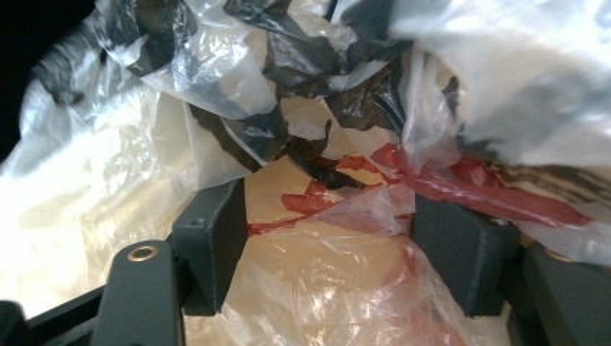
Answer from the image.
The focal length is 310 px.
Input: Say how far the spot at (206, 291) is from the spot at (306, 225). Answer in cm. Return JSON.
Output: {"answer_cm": 3.7}
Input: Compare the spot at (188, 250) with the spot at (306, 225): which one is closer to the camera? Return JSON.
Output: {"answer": "spot at (188, 250)"}
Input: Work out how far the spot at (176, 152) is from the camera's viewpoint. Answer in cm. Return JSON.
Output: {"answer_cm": 9.2}
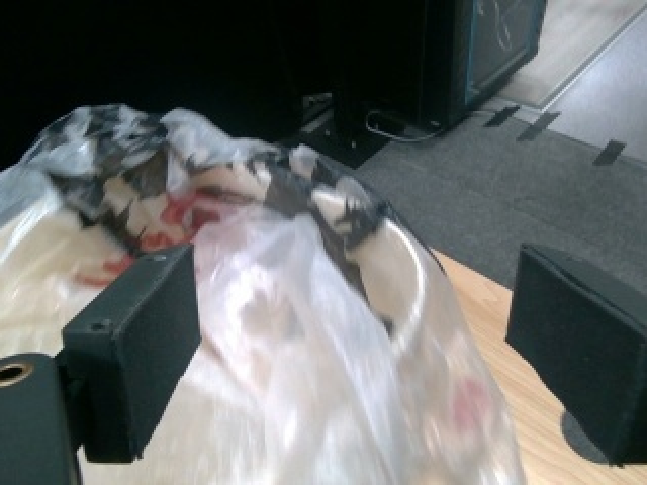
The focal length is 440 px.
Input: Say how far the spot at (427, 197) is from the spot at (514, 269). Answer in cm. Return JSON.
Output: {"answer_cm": 38.4}
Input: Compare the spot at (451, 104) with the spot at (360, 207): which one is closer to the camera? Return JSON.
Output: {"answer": "spot at (360, 207)"}
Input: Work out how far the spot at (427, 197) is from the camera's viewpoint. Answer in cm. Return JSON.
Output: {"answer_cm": 148.9}
